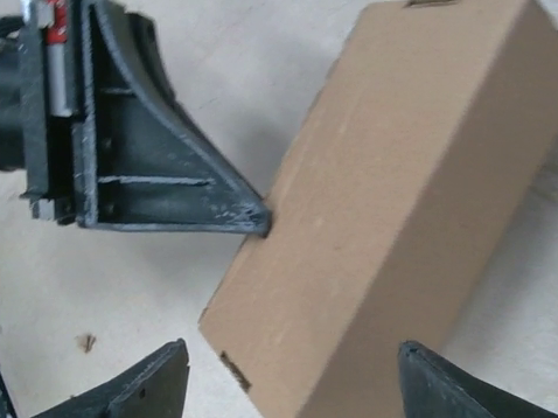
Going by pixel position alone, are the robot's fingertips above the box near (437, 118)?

no

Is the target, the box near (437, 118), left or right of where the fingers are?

right

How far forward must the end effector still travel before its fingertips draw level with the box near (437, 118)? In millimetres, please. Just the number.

76

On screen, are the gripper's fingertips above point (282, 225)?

no

